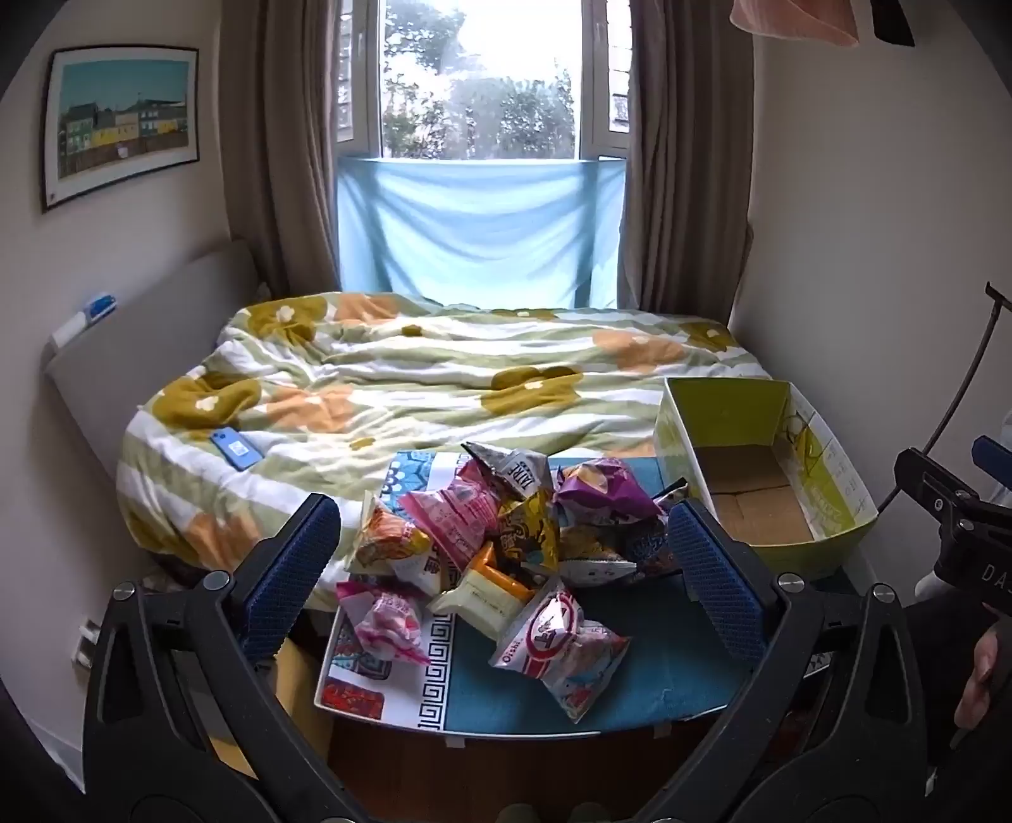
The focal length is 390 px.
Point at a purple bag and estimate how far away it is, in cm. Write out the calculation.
Pixel: (599, 492)
Opposite edges: (555, 494), (643, 489)
Apparent size = sqrt((643 - 555)^2 + (494 - 489)^2) = 88 px
Actual size: about 9.3 cm
Depth = focal length * actual size / apparent size = 390 * 9.3 / 88 = 41.2 cm
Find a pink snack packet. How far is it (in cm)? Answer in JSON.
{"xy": [455, 515], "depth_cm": 43.1}
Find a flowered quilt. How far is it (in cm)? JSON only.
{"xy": [335, 381], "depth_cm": 111.4}
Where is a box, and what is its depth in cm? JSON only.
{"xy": [753, 449], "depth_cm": 55.7}
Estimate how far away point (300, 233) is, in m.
1.338
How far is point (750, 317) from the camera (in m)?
1.392
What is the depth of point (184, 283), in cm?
97.4
